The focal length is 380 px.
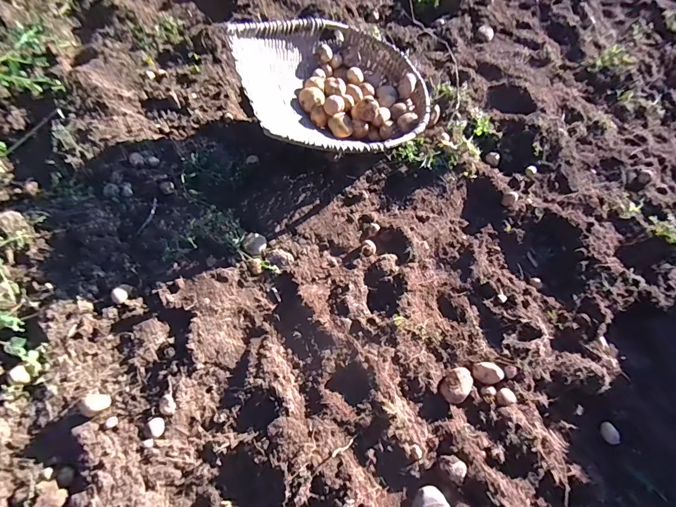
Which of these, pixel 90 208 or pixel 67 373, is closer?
pixel 67 373

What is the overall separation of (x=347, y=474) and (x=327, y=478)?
0.140ft

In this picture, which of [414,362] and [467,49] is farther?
[467,49]

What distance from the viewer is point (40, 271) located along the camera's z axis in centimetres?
89.5

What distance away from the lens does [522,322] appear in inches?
39.32

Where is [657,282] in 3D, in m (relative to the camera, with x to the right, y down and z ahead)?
(0.930, 0.083, 1.108)

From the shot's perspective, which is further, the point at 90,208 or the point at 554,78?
the point at 554,78

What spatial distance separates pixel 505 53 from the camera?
4.906ft

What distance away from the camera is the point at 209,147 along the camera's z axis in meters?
1.117

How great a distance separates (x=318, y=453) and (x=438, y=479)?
272mm

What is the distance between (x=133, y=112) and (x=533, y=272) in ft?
4.136

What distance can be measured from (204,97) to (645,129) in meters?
1.632

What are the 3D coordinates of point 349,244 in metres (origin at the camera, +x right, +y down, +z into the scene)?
(0.032, -0.025, 1.048)

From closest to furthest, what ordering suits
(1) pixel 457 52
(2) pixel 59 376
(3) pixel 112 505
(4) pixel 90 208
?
(3) pixel 112 505 → (2) pixel 59 376 → (4) pixel 90 208 → (1) pixel 457 52

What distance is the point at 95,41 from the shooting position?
120.0cm

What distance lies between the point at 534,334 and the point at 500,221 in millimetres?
341

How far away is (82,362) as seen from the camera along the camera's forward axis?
2.757 ft

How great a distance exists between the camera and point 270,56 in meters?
1.073

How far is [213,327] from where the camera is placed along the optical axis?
88.6 cm

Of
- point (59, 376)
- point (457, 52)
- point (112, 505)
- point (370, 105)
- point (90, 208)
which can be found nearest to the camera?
point (112, 505)

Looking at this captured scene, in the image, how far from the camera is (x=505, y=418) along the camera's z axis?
0.882m

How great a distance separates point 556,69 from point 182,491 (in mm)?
1825

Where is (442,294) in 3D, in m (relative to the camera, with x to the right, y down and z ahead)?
(0.283, 0.111, 1.036)
